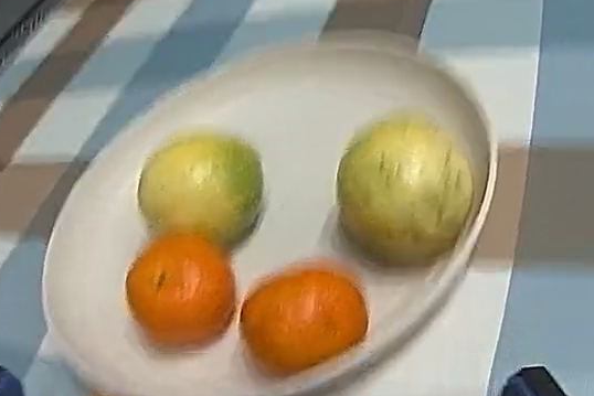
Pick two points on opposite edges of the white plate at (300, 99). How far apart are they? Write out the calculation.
Physical span ≈ 19.1 cm
Edges: (53, 338), (487, 121)
Apparent span = √((487 - 53)² + (338 - 121)²) = 485 px
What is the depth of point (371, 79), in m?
0.314
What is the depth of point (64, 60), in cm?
52.3
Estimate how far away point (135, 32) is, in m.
0.502
